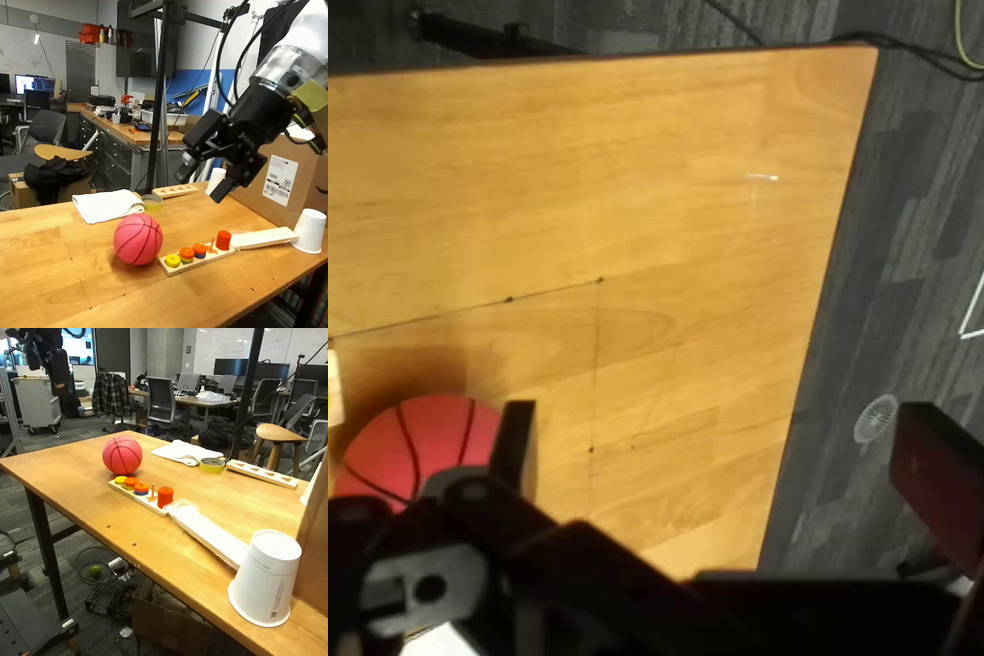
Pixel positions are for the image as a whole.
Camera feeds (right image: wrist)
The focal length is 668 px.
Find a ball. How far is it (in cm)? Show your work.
Pixel: (418, 445)
Opposite edges: (335, 489), (493, 409)
Apparent span = sqrt((493 - 335)^2 + (489 - 409)^2) = 177 px
Real span: about 9.8 cm
Depth = focal length * real span / apparent span = 668 * 9.8 / 177 = 37.0 cm
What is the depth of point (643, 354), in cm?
51.7
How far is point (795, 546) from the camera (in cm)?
267.2
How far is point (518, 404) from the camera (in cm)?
15.0
